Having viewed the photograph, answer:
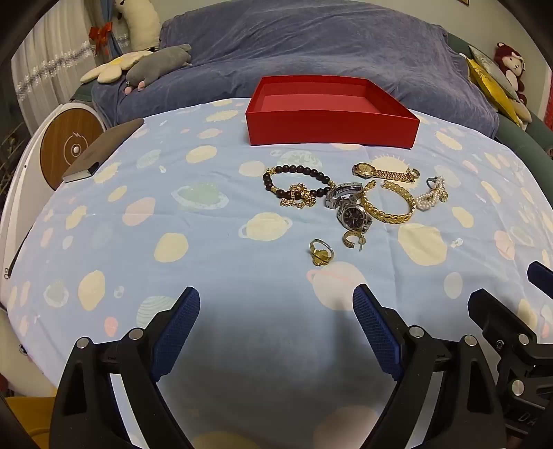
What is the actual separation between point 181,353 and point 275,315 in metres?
0.074

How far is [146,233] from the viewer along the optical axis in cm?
19.0

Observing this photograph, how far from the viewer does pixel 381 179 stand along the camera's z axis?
0.727 ft

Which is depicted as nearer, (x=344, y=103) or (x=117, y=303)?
(x=117, y=303)

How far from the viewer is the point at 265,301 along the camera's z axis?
0.146 m

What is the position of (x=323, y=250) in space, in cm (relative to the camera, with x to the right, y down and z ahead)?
(3.6, 1.5, 16.7)

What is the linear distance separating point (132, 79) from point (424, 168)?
1329 mm

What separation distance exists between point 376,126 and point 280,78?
27.0 centimetres

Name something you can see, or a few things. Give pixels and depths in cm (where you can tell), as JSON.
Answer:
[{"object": "thin gold chain", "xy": [299, 199]}, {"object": "dark round-bead bracelet", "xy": [294, 173]}, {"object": "gold leaf-pattern bangle", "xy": [391, 207]}, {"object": "flat red open cardboard box", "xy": [332, 128], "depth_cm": 24.8}, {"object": "white pearl bracelet", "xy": [430, 197]}, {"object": "gold link band", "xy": [380, 172]}]

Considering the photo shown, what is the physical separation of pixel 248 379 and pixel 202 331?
0.046 meters

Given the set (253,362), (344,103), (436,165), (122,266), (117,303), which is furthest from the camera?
(344,103)

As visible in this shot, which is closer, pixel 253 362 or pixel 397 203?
pixel 253 362

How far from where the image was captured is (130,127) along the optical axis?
1.235ft

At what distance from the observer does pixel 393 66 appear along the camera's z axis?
0.733 m

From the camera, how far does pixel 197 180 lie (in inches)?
9.25

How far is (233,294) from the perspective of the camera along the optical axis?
15.0cm

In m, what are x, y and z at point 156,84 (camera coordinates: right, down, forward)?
(-0.609, -0.740, 0.751)

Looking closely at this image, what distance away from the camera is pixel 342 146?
26.3 centimetres
